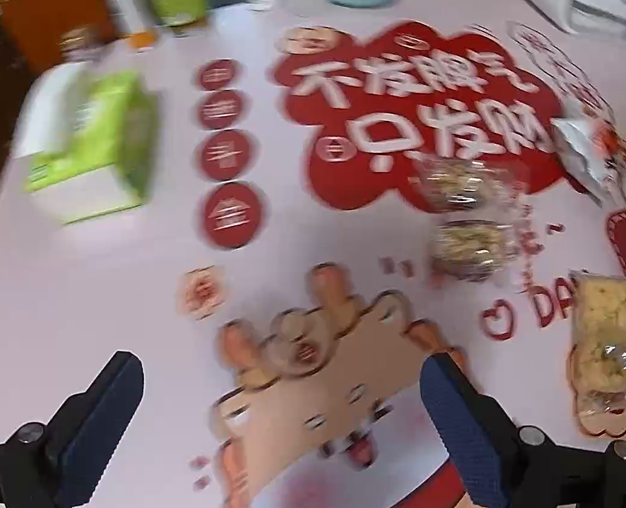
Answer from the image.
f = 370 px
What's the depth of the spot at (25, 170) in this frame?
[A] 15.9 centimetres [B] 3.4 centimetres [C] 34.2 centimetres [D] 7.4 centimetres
C
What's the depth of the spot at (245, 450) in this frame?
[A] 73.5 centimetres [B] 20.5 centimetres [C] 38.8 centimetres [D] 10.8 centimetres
B
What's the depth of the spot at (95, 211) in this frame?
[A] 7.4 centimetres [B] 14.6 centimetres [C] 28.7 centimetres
C
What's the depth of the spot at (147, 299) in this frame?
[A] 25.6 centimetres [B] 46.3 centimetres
A
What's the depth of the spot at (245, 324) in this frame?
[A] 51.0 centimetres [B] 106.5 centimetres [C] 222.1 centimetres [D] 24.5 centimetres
D
